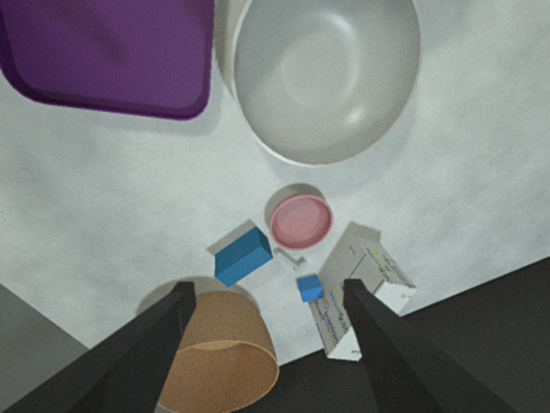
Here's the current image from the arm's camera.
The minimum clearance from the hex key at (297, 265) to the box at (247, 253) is 0.022 m.
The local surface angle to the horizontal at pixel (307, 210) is 0°.
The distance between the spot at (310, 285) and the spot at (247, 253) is 0.124 m.
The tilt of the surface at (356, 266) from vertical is 0°.
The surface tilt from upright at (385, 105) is 31°.
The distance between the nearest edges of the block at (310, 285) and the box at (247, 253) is 0.089 m.
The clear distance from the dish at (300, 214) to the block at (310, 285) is 0.067 m.
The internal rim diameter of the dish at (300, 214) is 0.072 m.
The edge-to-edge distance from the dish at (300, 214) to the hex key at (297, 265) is 0.015 m.
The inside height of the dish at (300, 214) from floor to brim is 0.017 m.
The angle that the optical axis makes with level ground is 58°.
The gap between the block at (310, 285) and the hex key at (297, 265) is 0.021 m.
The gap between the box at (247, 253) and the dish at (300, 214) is 0.008 m.
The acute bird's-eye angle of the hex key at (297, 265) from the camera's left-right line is 47°.
